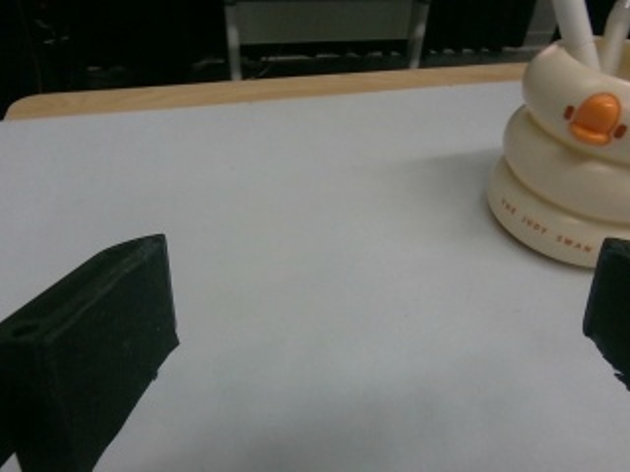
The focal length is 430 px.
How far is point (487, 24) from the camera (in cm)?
235.0
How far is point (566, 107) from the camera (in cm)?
19.3
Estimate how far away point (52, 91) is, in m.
1.240
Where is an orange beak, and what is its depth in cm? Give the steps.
Location: (597, 118)
Endpoints: (588, 142), (600, 93)
Apparent size = sqrt((600 - 588)**2 + (142 - 93)**2) = 50 px
Actual size ~ 2.1 cm
Distance = focal length * actual size / apparent size = 430 * 2.1 / 50 = 18.1 cm
